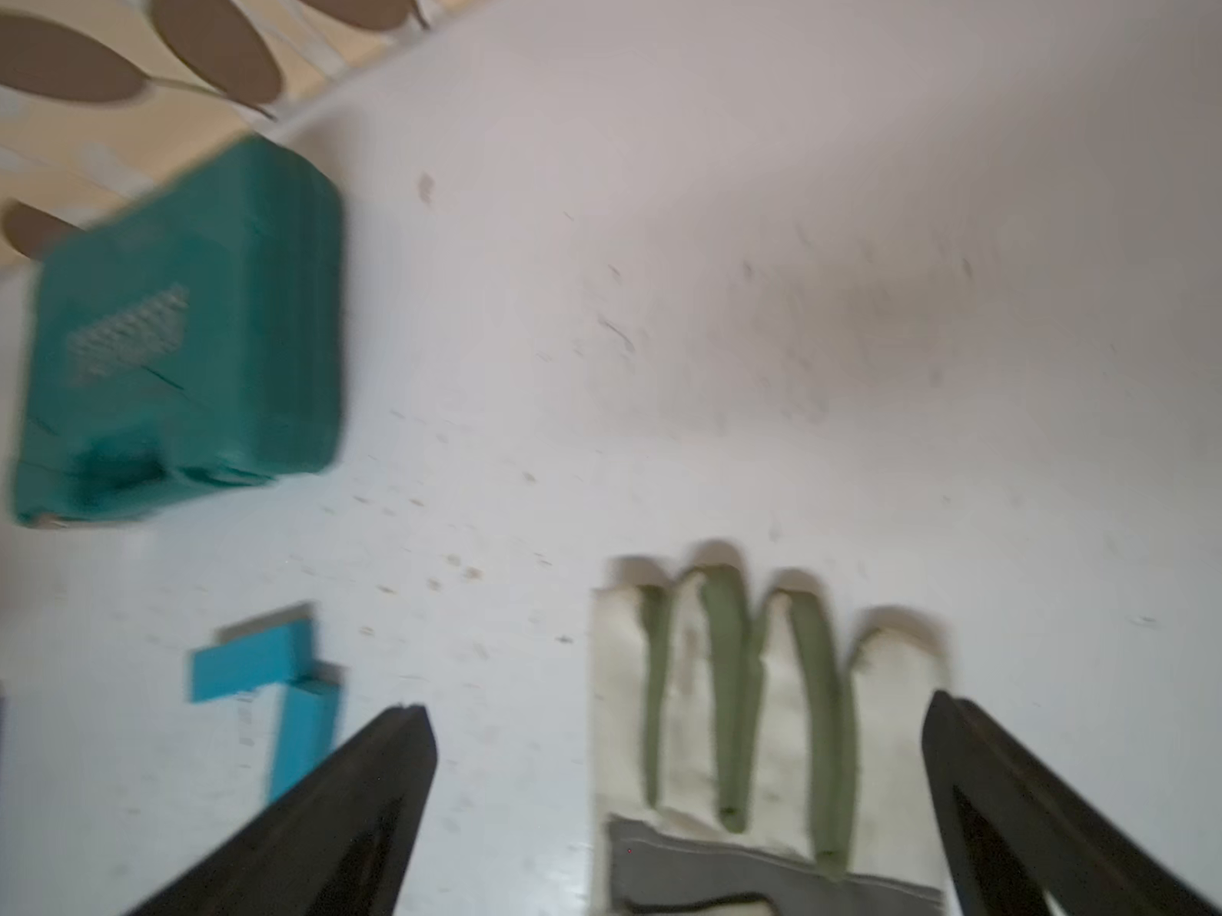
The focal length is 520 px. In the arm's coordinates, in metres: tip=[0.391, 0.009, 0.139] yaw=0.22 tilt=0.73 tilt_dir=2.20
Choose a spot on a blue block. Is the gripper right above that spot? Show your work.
Blue block: pixel (265, 658)
Going straight down, the gripper lands at: (761, 646)
Offset right in the picture ≈ -0.290 m
Offset up in the picture ≈ -0.023 m
Picture right, in the arm's axes = (cos(yaw), sin(yaw)) = (cos(0.22), sin(0.22)) = (0.976, 0.218)
Picture up, in the arm's axes = (-sin(yaw), cos(yaw)) = (-0.218, 0.976)
Move = offset right × picture right + offset up × picture up = -0.290 × (0.976, 0.218) + (-0.023) × (-0.218, 0.976) = (-0.278, -0.086) m
Target = tip + move = (0.391, 0.009) + (-0.278, -0.086) = (0.113, -0.077) m
Distance to move = √((-0.278)² + (-0.086)²) = 0.291 m
Lined up (within 0.02 m)? 0.291 ≥ 0.02, so no
